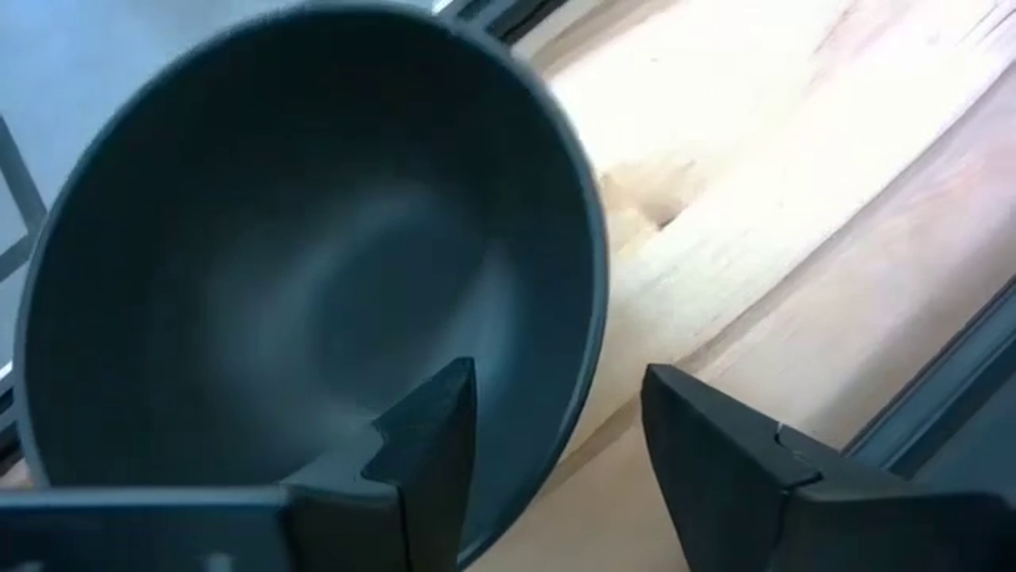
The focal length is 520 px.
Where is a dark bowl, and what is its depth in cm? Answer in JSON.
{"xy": [323, 231], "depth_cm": 18.9}
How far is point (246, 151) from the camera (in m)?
0.171
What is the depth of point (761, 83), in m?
0.204
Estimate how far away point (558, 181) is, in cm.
14.7
